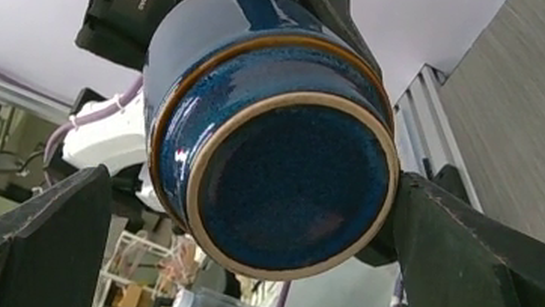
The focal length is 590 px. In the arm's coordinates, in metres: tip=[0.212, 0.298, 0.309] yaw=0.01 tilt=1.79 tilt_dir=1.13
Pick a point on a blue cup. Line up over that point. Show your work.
Blue cup: at (274, 166)
Spot straight below the gripper: (247, 180)
Gap right in the picture ≈ 0.014 m
Gap up in the picture ≈ -0.016 m, ignoring height (the point only appears above the landing spot because of the viewpoint)
Picture right, in the arm's axes = (cos(yaw), sin(yaw)) = (cos(0.01), sin(0.01)) = (1.000, 0.010)
Picture up, in the arm's axes = (-sin(yaw), cos(yaw)) = (-0.010, 1.000)
Move = gap right · picture right + gap up · picture up = 0.014 · (1.000, 0.010) + (-0.016) · (-0.010, 1.000) = (0.014, -0.016) m
New position = tip + move = (0.212, 0.298) + (0.014, -0.016) = (0.226, 0.282) m
Length of the move = √(0.014² + (-0.016)²) = 0.021 m
Lined up before moving (within 0.02 m)? 0.021 ≥ 0.02, so no
